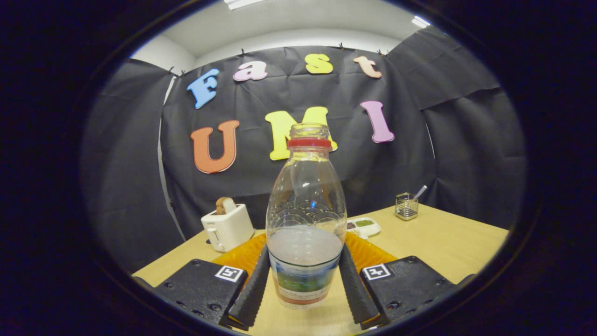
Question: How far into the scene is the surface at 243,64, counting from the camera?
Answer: about 0.746 m

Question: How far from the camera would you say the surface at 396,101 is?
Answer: about 0.786 m

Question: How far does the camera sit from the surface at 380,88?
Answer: about 0.777 m

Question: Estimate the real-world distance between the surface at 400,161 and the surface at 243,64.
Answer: about 1.281 m

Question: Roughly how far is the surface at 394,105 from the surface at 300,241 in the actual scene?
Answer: about 1.086 m

